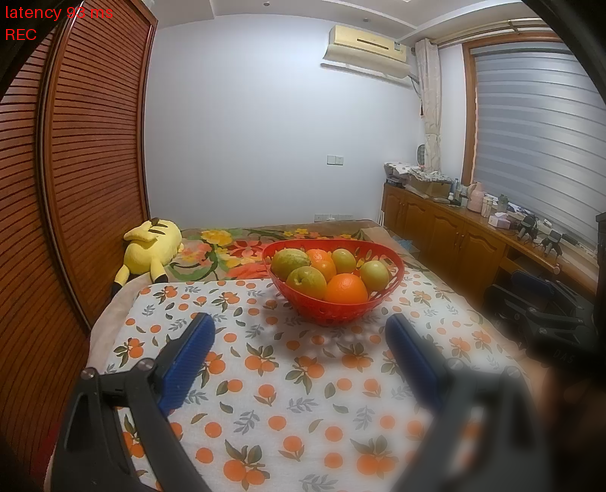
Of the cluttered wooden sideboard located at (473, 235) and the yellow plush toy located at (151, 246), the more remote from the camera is the cluttered wooden sideboard.
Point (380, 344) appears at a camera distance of 1 ft.
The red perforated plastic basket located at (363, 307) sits 1 ft from the camera.
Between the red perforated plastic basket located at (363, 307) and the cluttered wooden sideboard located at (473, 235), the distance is 5 ft.
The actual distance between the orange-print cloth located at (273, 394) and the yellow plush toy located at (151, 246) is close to 3 ft.
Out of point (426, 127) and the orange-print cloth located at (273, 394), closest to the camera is the orange-print cloth located at (273, 394).
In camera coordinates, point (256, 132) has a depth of 6 ft.
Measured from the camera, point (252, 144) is 6 ft away.
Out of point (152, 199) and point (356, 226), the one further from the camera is point (152, 199).
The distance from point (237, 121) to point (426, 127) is 6 ft.
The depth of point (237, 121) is 6 ft.
